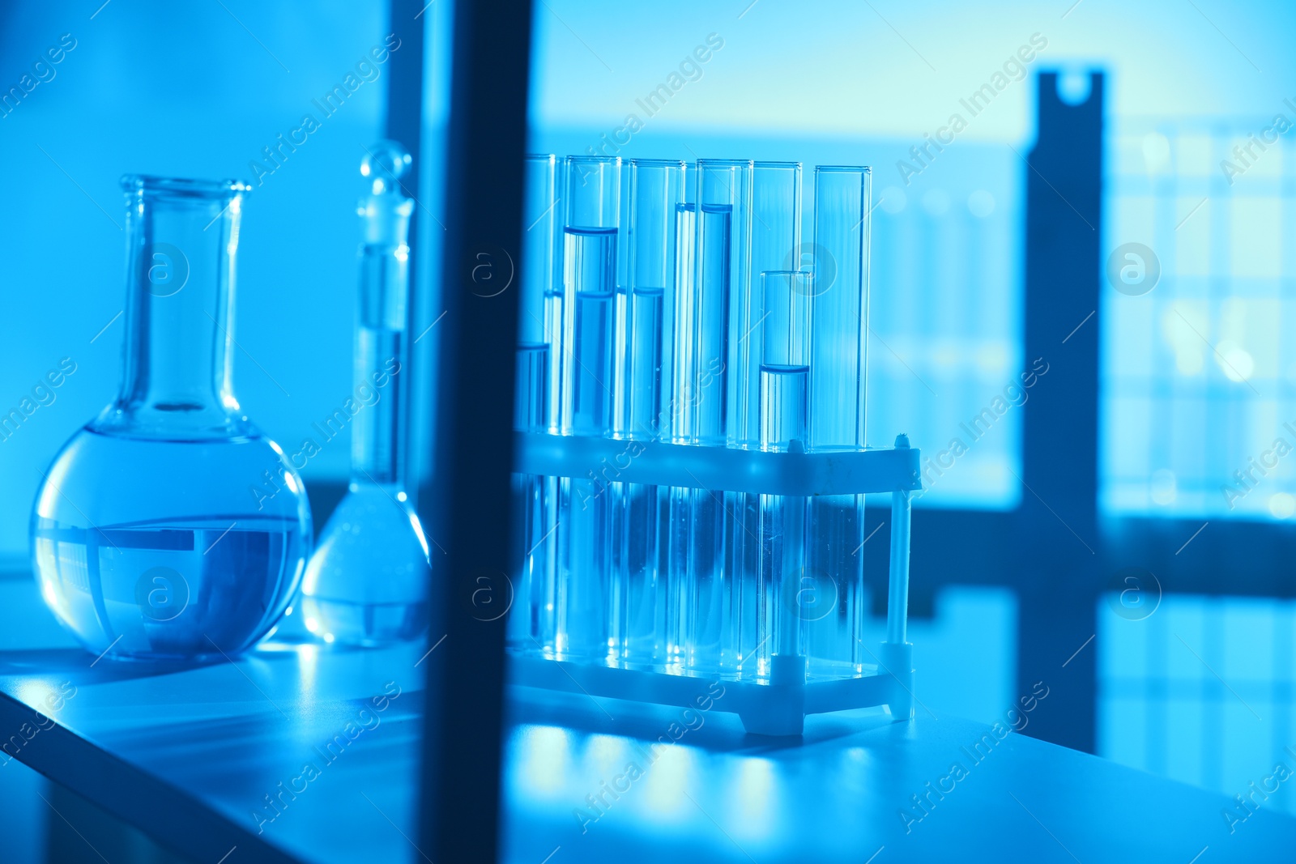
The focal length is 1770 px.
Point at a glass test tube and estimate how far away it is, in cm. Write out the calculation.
Pixel: (840, 410)
Endpoints: (836, 671), (848, 166)
Apparent size = sqrt((848 - 836)**2 + (671 - 166)**2) = 505 px
Actual size ~ 15.6 cm
Depth = focal length * actual size / apparent size = 1770 * 15.6 / 505 = 54.7 cm
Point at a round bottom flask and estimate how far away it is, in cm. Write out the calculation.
Pixel: (172, 461)
Endpoints: (164, 656), (187, 181)
Apparent size = sqrt((187 - 164)**2 + (656 - 181)**2) = 476 px
Actual size ~ 15.4 cm
Depth = focal length * actual size / apparent size = 1770 * 15.4 / 476 = 57.3 cm
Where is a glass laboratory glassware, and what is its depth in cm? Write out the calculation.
Pixel: (710, 408)
Endpoints: (703, 673), (718, 159)
Apparent size = sqrt((718 - 703)**2 + (673 - 159)**2) = 514 px
Actual size ~ 15.8 cm
Depth = focal length * actual size / apparent size = 1770 * 15.8 / 514 = 54.4 cm
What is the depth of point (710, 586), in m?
0.534
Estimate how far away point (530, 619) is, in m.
0.551
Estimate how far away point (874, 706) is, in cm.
55.2
